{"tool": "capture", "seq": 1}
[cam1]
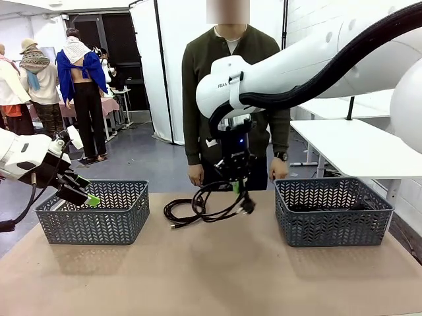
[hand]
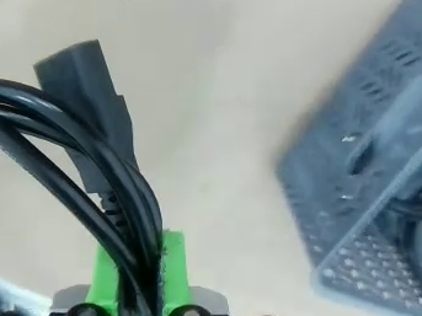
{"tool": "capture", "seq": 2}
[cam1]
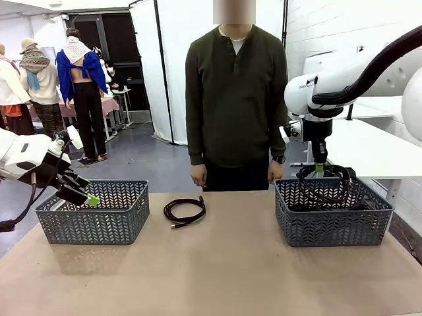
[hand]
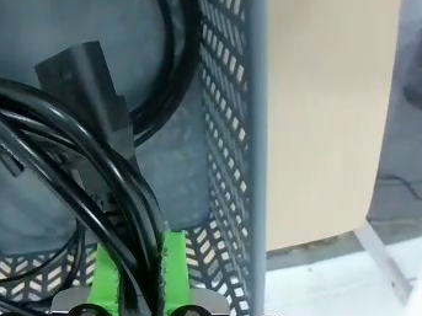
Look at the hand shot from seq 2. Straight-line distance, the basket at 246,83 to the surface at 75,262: 21.8 centimeters.
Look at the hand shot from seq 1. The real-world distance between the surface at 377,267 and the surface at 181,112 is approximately 21.2 centimeters.
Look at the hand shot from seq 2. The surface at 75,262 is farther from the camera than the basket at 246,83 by 13.4 centimeters.
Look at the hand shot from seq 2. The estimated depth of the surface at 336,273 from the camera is 158.5 centimeters.
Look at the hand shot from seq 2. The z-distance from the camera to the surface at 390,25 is 33.2 centimeters.
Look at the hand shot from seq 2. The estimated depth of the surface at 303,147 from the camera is 37.8 centimeters.
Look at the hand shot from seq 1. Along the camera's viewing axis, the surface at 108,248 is 12.8 centimeters out.
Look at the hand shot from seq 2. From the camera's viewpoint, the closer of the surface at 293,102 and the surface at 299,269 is the surface at 293,102.
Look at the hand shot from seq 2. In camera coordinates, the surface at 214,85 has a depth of 28.0 centimeters.
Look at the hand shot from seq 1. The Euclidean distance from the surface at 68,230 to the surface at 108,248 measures 26.3 centimeters.
